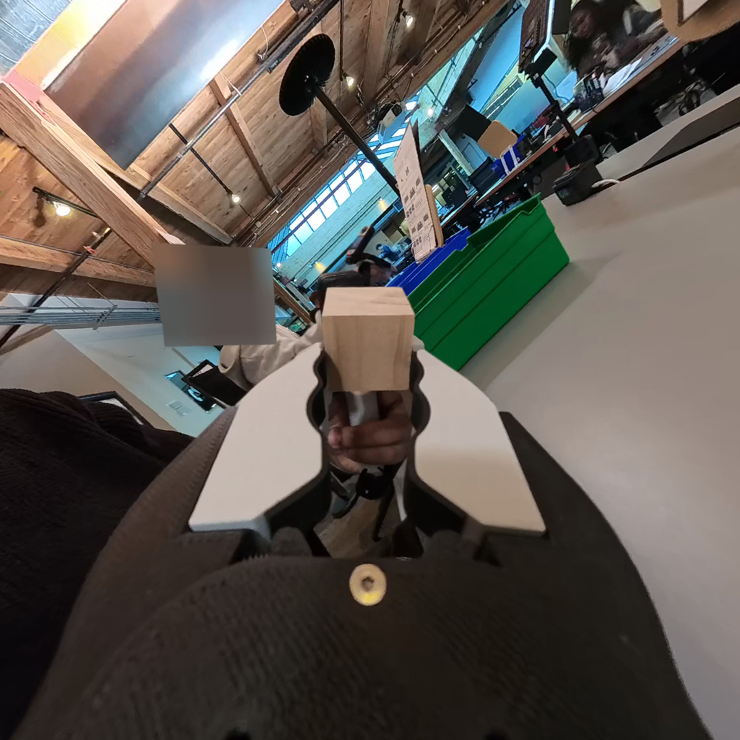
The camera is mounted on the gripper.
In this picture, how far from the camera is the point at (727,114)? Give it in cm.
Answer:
It's 42 cm away.
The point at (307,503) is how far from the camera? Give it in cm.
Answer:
7 cm or so.
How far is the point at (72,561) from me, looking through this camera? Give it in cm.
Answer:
Maybe 21 cm.
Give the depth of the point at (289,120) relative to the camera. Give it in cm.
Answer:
Looks like 461 cm.
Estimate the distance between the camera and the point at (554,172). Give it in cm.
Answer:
Roughly 224 cm.
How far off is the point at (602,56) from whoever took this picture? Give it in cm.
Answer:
185 cm.
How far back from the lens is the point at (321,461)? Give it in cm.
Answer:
8 cm from the camera.
